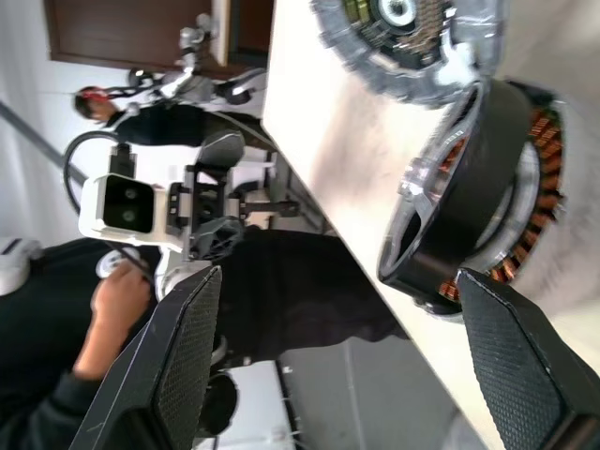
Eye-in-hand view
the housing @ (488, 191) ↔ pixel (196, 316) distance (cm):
8
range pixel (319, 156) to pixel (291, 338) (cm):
51
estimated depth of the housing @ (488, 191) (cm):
10
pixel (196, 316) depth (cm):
8
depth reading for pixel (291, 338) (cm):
82
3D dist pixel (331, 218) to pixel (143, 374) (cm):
35
